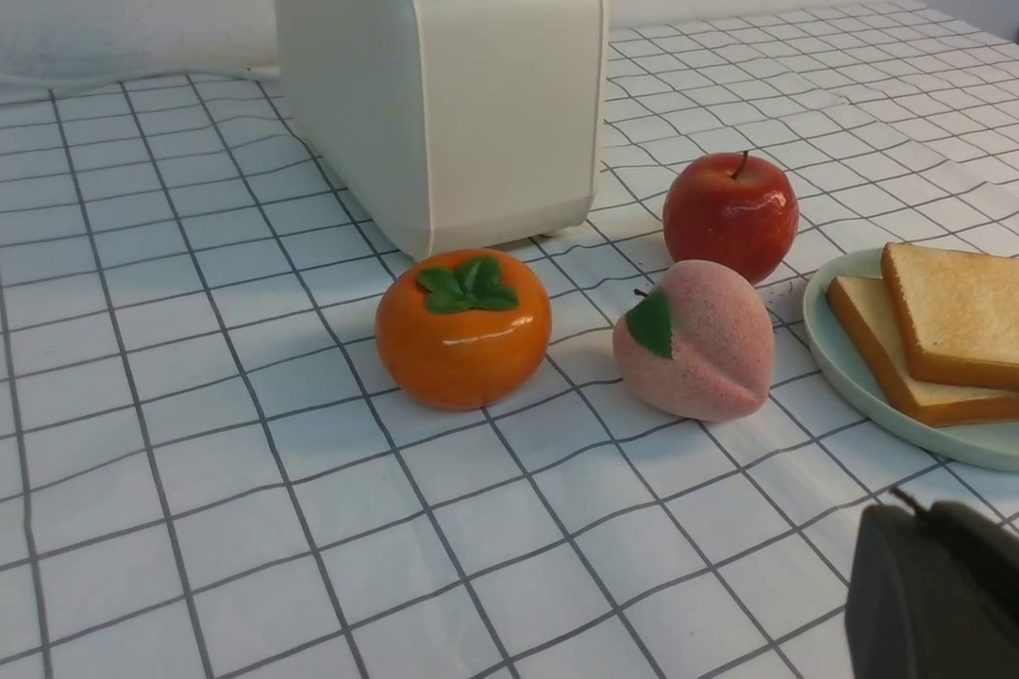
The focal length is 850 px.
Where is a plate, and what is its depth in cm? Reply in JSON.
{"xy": [1012, 446], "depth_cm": 44.5}
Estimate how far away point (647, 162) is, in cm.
67.1
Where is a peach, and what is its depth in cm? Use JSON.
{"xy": [693, 340], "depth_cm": 39.6}
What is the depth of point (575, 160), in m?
0.50
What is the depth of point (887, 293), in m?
0.51
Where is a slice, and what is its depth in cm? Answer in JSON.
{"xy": [1004, 323], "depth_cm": 47.7}
